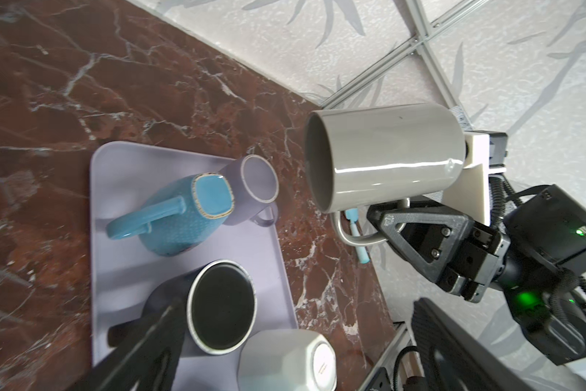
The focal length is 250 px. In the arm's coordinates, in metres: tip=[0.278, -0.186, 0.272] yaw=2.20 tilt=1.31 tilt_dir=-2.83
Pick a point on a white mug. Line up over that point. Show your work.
White mug: pixel (389, 153)
Spot straight below the gripper: (80, 363)
Offset right in the picture ≈ 0.063 m
Offset up in the picture ≈ 0.102 m
Picture right, in the arm's axes = (cos(yaw), sin(yaw)) = (cos(2.20), sin(2.20)) = (-0.589, 0.808)
Picture up, in the arm's axes = (-sin(yaw), cos(yaw)) = (-0.808, -0.589)
Move = offset right * picture right + offset up * picture up = 0.063 * (-0.589, 0.808) + 0.102 * (-0.808, -0.589) = (-0.120, -0.009) m
Target = tip + move = (0.278, -0.186) + (-0.120, -0.009) = (0.158, -0.195) m
Distance to move = sqrt((-0.120)^2 + (-0.009)^2) = 0.120 m
Lined up before the move (within 0.02 m)? 0.120 >= 0.02, so no
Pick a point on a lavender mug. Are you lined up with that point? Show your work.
Lavender mug: pixel (250, 175)
Spot straight below the gripper: (80, 363)
Offset right in the picture ≈ 0.086 m
Offset up in the picture ≈ 0.205 m
Picture right, in the arm's axes = (cos(yaw), sin(yaw)) = (cos(2.20), sin(2.20)) = (-0.589, 0.808)
Picture up, in the arm's axes = (-sin(yaw), cos(yaw)) = (-0.808, -0.589)
Move = offset right * picture right + offset up * picture up = 0.086 * (-0.589, 0.808) + 0.205 * (-0.808, -0.589) = (-0.216, -0.051) m
Target = tip + move = (0.278, -0.186) + (-0.216, -0.051) = (0.062, -0.237) m
Distance to move = sqrt((-0.216)^2 + (-0.051)^2) = 0.222 m
Lined up (within 0.02 m)? 0.222 >= 0.02, so no
